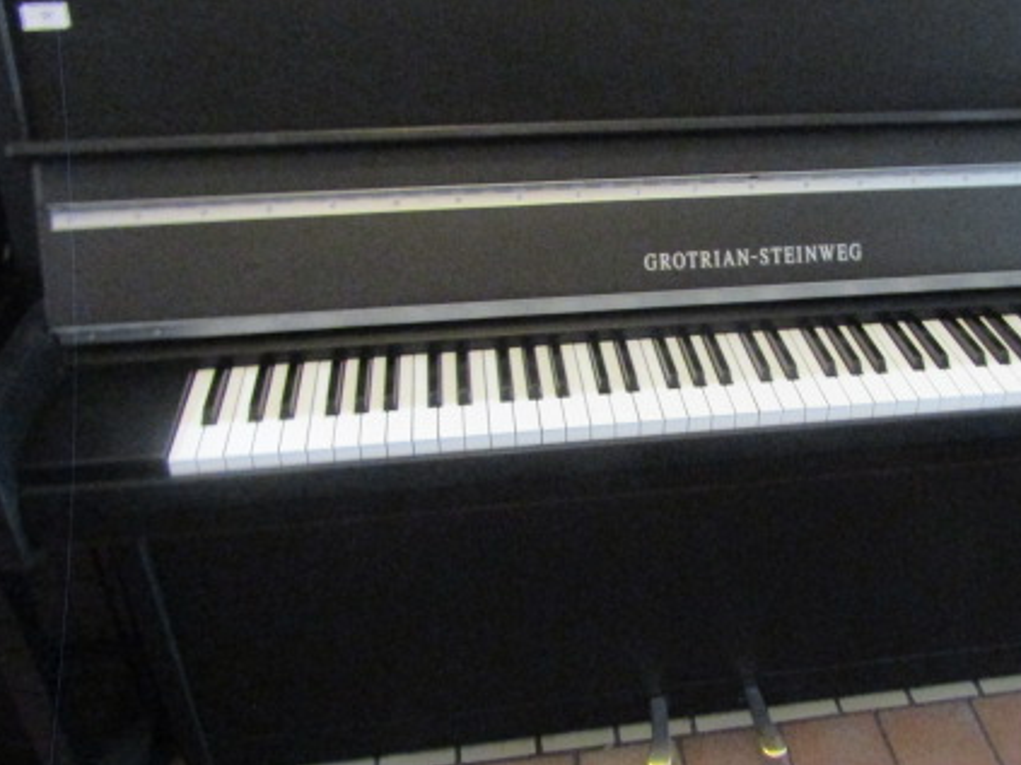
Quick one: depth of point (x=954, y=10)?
1.61 m
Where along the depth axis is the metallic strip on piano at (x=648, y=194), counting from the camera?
1.54 m
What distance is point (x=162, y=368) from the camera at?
1.46 m
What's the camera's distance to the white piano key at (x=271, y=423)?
1.40 m
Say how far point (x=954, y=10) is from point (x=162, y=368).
0.94 m
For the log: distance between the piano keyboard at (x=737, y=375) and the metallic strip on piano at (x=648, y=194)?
0.22 m
